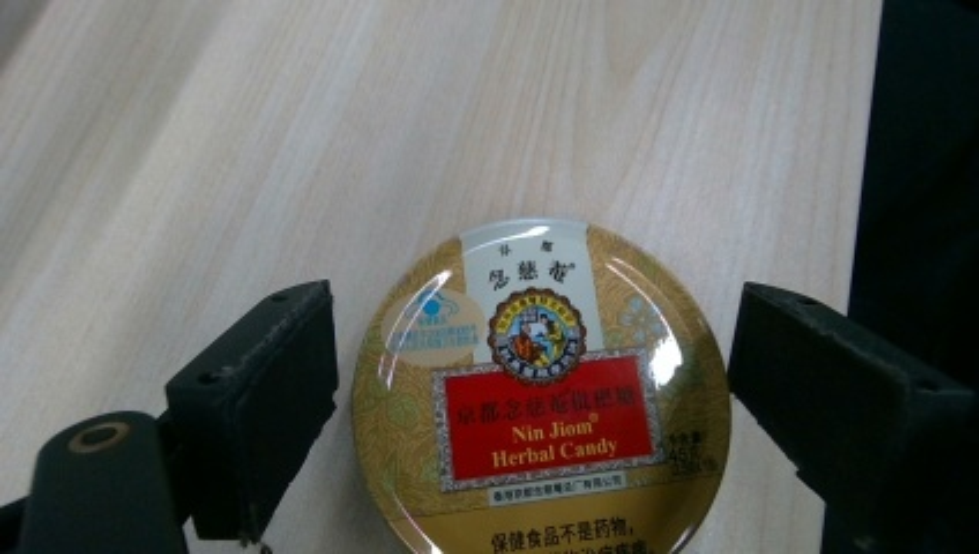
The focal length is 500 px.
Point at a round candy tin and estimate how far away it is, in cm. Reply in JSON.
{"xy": [541, 402], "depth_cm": 9.2}
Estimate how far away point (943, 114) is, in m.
0.212
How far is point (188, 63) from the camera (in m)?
0.129
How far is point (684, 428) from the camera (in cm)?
9.2
